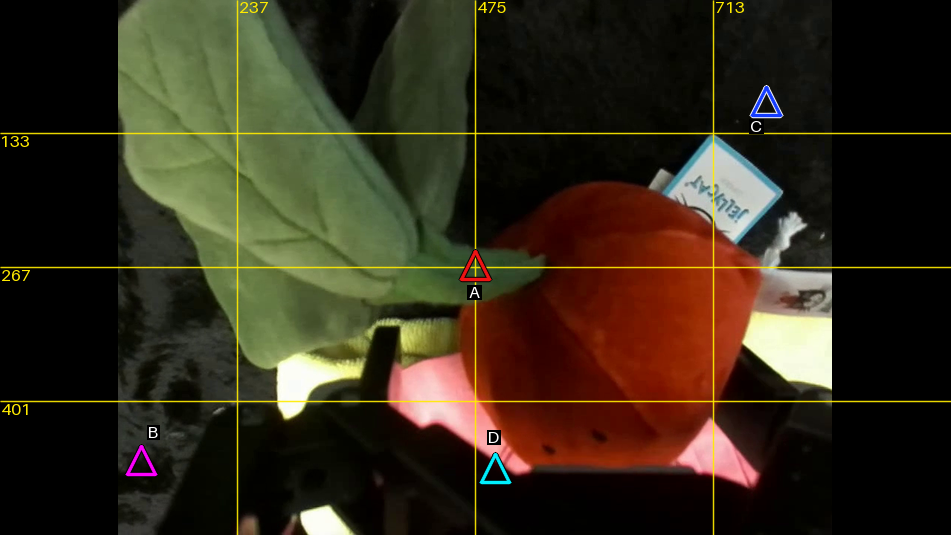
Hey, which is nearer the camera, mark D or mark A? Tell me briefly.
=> Of mark D and mark A, the camera is closer to mark D.
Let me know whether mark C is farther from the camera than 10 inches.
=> no
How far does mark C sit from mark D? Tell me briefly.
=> Mark D and mark C are 5.8 inches apart.
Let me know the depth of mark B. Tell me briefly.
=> The depth of mark B is 10.9 inches.
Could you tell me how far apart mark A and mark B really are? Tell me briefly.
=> Measured in 3D, the distance from mark A to mark B is 10.2 inches.
